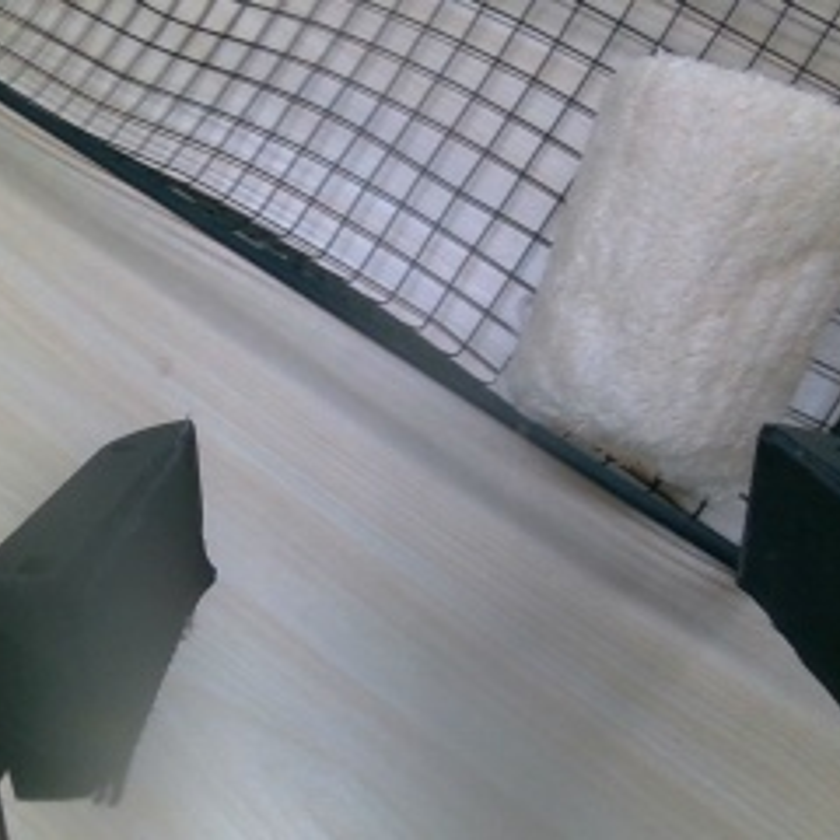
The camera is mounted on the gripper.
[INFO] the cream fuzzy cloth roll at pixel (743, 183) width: 6 centimetres.
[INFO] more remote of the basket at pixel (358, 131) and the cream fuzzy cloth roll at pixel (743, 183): The basket.
